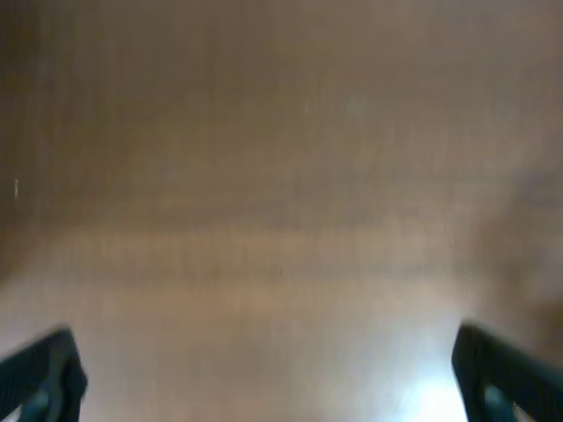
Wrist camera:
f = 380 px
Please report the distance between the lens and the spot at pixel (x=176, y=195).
13.6 in.
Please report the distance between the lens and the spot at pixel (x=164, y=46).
14.1 in.
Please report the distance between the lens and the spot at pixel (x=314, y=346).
13.8 in.
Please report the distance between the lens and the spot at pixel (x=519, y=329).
14.9 in.
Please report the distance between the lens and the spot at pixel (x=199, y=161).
13.9 in.
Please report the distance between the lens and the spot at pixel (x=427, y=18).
15.6 in.
